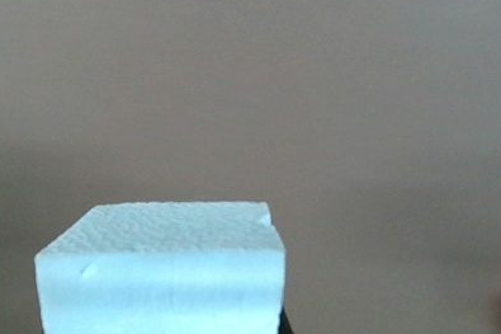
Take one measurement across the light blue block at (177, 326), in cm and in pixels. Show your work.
Real span ≈ 6.1 cm
Edges: (43, 326), (277, 326)
Span in pixels = 277 - 43 = 234 px
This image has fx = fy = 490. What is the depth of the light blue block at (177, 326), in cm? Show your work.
Distance = focal length × real span / span in pixels = 490 × 6.1 / 234 = 12.8 cm
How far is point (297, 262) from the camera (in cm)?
50.6
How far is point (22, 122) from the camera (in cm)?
48.5
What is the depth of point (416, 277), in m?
0.504
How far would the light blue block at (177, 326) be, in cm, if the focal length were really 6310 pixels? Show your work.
Distance = focal length × real span / span in pixels = 6310 × 6.1 / 234 = 164.5 cm
